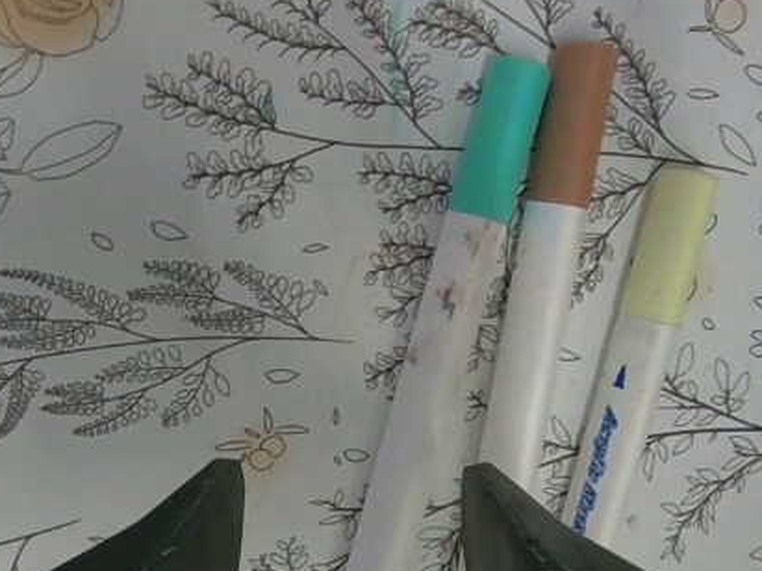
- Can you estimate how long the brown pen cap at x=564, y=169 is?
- 30 mm
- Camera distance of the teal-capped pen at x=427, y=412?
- 168 mm
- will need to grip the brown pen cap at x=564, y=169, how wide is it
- 12 mm
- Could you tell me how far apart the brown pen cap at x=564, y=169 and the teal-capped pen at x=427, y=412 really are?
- 55 mm
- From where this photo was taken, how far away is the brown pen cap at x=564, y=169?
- 155 mm
